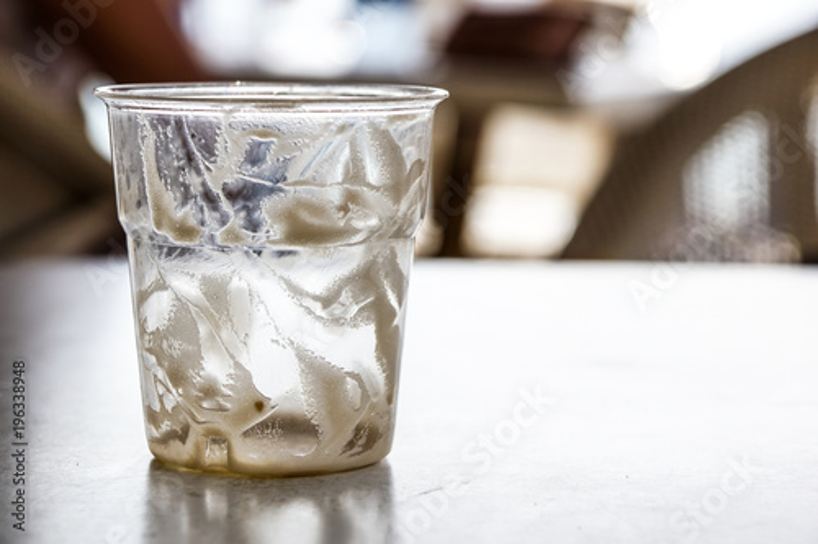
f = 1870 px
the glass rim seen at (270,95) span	8 cm
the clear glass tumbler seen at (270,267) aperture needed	8 cm
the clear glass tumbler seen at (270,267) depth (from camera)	39 cm
